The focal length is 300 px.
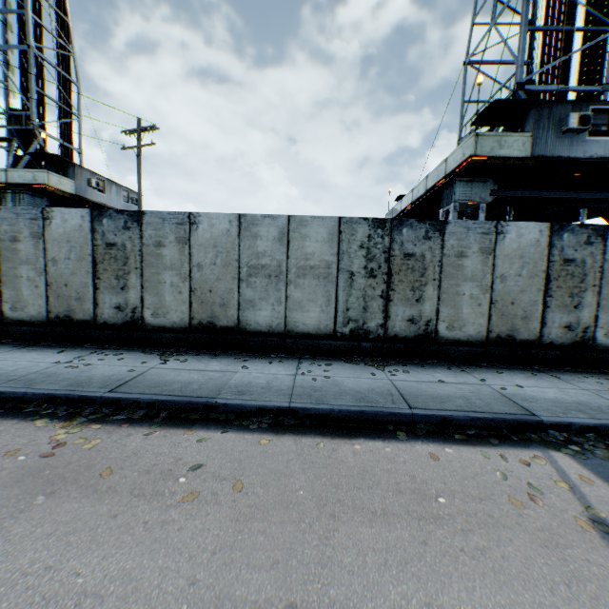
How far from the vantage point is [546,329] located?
24.0ft

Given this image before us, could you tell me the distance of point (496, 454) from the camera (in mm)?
3895

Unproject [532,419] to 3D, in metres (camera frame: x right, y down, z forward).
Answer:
(3.38, 1.70, 4.51)

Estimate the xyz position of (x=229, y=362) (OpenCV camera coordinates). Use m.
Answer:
(-1.68, 1.29, 6.84)

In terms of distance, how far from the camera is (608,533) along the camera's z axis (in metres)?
2.71

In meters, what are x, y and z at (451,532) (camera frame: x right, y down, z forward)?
(1.28, 1.98, 2.65)

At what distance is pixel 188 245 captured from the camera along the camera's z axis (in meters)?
7.50

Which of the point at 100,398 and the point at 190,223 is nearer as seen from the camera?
the point at 100,398

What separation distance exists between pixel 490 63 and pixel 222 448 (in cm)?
2554

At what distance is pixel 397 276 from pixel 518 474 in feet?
15.3

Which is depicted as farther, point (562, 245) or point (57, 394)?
point (562, 245)

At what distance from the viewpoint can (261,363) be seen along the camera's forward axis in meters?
6.78

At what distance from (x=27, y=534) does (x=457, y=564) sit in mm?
3433

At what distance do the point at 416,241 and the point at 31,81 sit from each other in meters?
26.2

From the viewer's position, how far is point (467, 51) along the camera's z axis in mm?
18594

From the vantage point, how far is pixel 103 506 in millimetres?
2789

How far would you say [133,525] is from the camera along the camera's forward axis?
259 cm

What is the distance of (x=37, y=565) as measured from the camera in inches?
87.2

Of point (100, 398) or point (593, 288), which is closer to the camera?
point (100, 398)

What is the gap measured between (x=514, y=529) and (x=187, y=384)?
476 cm

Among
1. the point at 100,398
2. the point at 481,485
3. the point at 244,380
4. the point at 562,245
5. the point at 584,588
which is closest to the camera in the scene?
the point at 584,588

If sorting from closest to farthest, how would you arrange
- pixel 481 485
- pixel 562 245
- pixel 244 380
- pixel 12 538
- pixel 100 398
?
1. pixel 12 538
2. pixel 481 485
3. pixel 100 398
4. pixel 244 380
5. pixel 562 245

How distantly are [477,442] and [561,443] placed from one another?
1193 millimetres
